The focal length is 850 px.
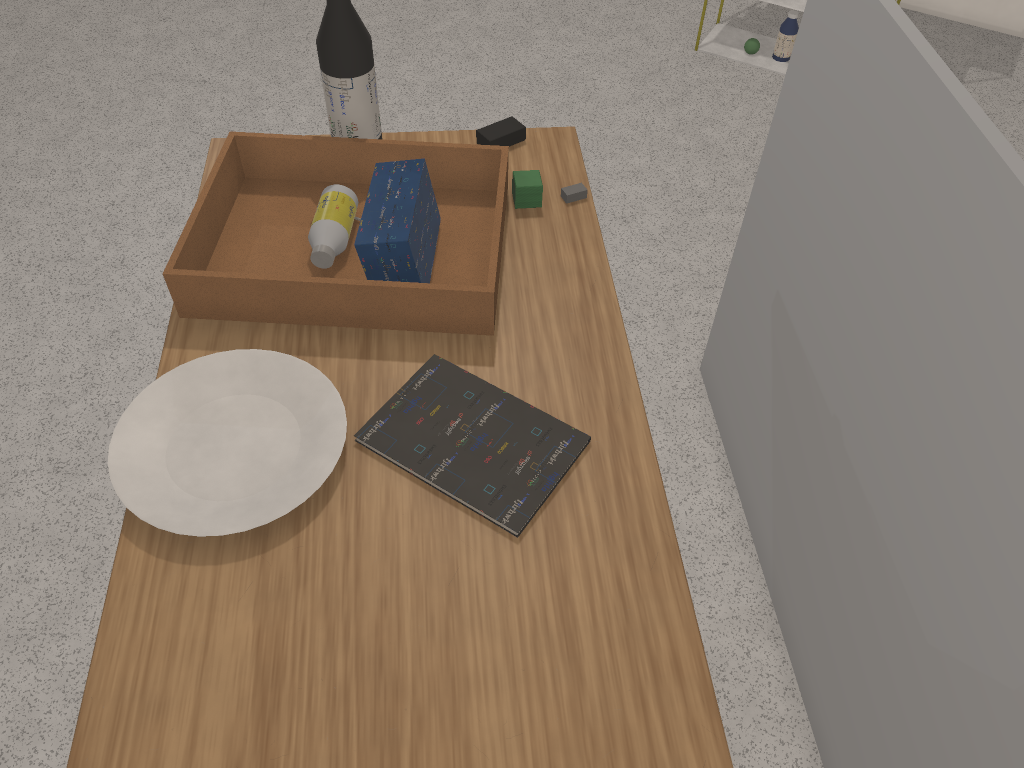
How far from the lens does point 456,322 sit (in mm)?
1061

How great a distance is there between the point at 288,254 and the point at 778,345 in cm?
81.7

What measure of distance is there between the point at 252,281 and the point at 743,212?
158.1 cm

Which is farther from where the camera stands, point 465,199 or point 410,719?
point 465,199

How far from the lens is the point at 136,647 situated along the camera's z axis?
80.4cm

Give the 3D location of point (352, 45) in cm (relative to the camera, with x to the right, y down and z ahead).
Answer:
(-21.5, -45.6, 114.8)

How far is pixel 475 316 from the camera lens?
41.38 inches

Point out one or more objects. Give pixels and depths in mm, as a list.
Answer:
- bottle (332, 224): 1125 mm
- box (502, 133): 1319 mm

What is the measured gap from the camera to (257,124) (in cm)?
247.2

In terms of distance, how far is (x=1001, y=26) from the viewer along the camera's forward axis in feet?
9.581

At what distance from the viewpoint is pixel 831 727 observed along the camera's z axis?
1.322 metres

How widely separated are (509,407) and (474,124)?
1.707m

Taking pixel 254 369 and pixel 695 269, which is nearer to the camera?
pixel 254 369

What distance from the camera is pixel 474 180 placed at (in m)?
1.248

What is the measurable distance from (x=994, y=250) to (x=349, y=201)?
784 millimetres

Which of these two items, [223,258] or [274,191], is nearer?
[223,258]

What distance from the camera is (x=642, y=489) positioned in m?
0.932

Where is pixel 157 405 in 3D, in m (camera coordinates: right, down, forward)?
(-0.404, 0.024, 0.971)
